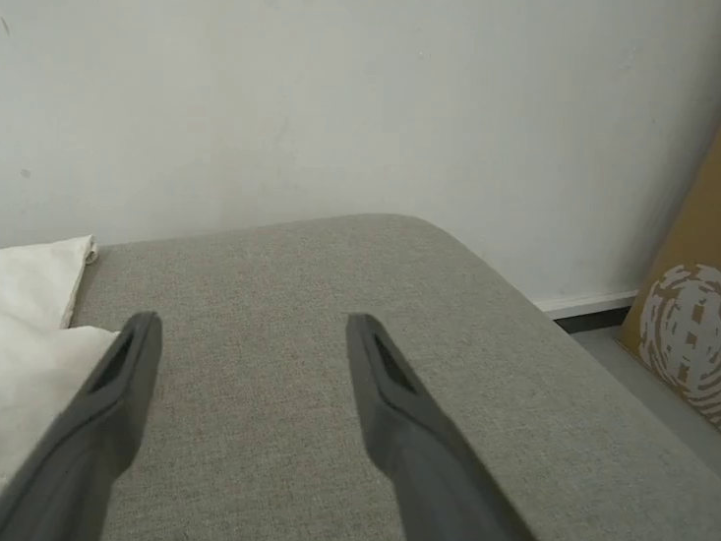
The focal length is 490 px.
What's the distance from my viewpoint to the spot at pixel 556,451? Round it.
around 30 centimetres
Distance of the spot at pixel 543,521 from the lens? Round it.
around 26 centimetres
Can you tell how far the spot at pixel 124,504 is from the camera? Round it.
around 22 centimetres
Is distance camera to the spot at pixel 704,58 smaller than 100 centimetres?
yep
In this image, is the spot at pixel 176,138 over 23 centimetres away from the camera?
yep
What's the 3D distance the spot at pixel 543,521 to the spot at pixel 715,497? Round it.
around 11 centimetres
